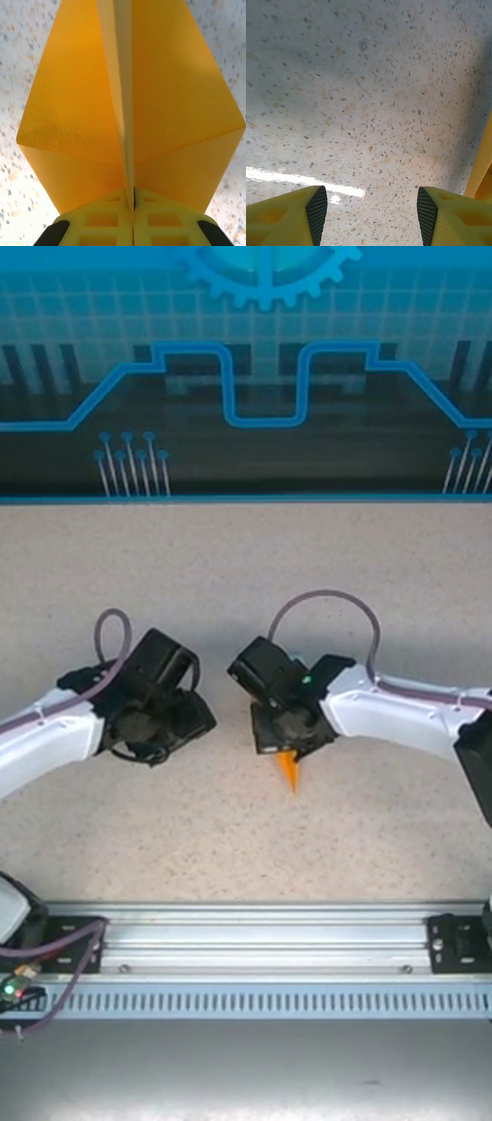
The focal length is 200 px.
The distance from the spot at [153, 212] to the paper plane at [170, 103] is 1.7 inches.
The distance from the spot at [177, 26] to the spot at [115, 186] is 3.0 inches.
The distance from the spot at [171, 223] to the spot at [66, 49] is 3.3 inches.
The distance from the spot at [184, 30] to the spot at [155, 73] is 1.0 inches.
